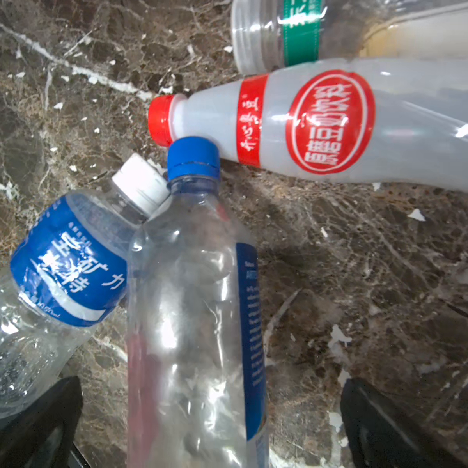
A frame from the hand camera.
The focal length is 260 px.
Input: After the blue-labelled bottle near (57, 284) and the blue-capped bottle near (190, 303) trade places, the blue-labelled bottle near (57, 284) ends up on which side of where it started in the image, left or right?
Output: right
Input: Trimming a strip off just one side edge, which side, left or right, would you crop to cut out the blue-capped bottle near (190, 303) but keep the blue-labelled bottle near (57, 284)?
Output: right
